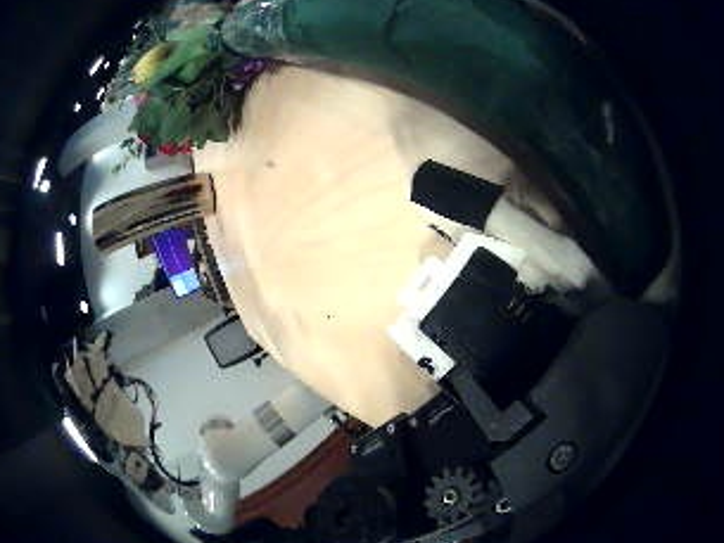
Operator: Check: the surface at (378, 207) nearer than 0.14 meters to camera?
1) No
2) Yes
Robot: 2)
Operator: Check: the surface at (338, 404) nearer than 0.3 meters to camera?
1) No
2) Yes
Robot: 2)
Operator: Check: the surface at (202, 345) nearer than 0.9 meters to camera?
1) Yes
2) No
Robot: 2)
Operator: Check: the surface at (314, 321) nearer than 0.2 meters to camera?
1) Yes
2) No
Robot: 1)
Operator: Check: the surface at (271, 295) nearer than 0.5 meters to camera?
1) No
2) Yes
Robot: 2)
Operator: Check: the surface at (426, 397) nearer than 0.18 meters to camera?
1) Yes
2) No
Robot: 1)
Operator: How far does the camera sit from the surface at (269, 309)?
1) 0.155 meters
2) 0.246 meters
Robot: 2)
